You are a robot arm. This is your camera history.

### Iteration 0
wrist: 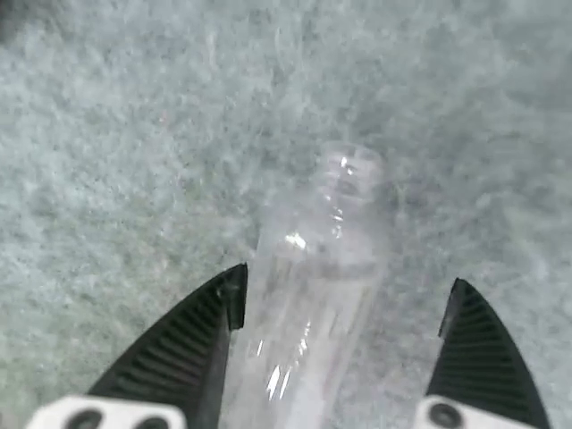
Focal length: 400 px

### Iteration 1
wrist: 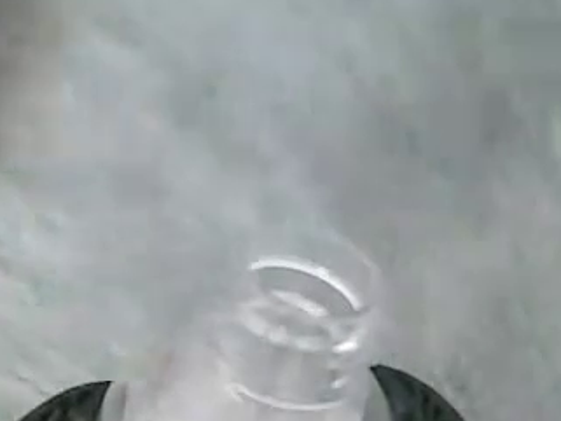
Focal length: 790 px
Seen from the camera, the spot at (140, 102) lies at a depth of 0.199 m.
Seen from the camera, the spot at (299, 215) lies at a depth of 0.207 m.
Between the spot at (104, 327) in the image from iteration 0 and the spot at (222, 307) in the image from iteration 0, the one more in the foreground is the spot at (222, 307) in the image from iteration 0.
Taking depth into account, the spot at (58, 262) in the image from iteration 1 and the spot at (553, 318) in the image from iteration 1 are 0.135 m apart.
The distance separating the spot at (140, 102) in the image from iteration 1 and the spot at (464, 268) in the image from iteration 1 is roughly 0.096 m.
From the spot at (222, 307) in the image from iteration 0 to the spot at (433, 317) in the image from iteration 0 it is 0.098 m.
